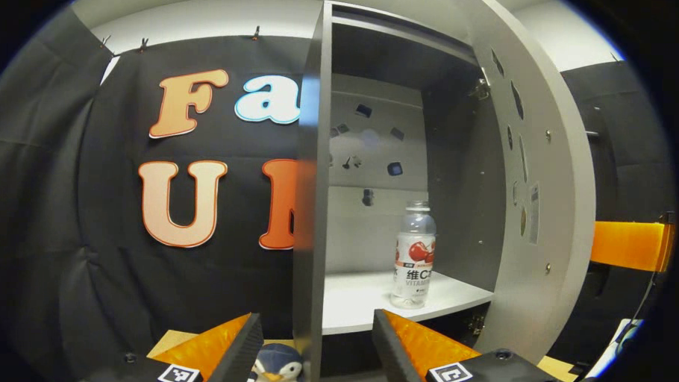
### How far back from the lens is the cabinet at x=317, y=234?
Around 11 inches.

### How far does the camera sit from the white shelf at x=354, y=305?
Around 14 inches.

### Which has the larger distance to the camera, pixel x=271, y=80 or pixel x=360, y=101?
Pixel x=271, y=80.

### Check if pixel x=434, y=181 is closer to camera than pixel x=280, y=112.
Yes.

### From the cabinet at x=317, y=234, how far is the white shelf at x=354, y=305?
Around 7 inches.

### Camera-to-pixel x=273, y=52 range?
Around 30 inches.

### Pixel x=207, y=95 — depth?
Around 27 inches.

